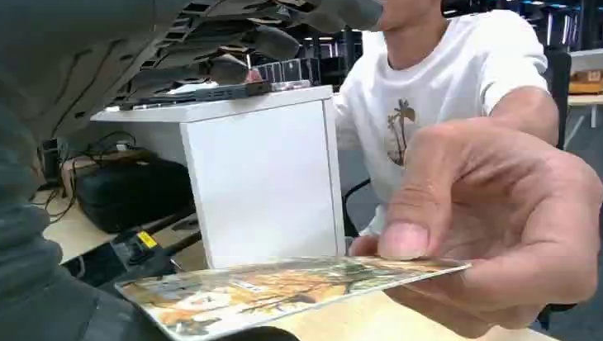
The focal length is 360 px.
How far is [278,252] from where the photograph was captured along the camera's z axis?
0.471m

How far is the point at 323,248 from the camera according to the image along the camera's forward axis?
0.527 m

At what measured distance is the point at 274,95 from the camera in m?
0.440

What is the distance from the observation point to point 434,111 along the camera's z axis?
623 mm

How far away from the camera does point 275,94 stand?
17.33 inches
